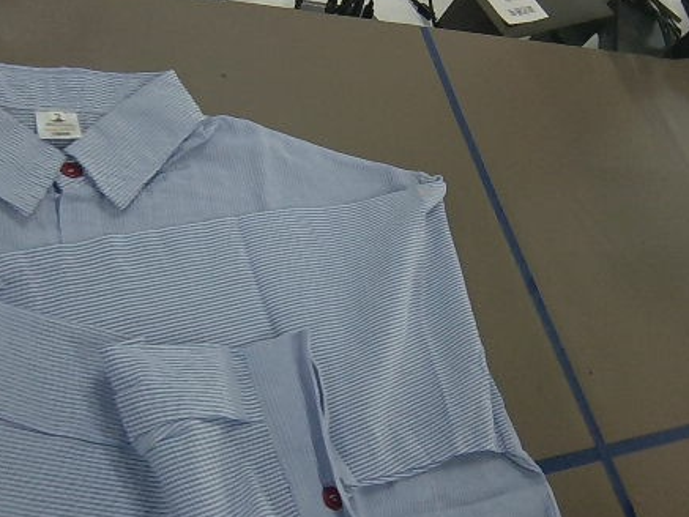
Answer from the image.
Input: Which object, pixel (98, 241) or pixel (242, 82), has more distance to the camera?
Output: Pixel (242, 82)
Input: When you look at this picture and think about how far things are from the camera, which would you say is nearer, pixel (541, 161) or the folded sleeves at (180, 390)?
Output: The folded sleeves at (180, 390)
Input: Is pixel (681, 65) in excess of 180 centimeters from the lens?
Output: No
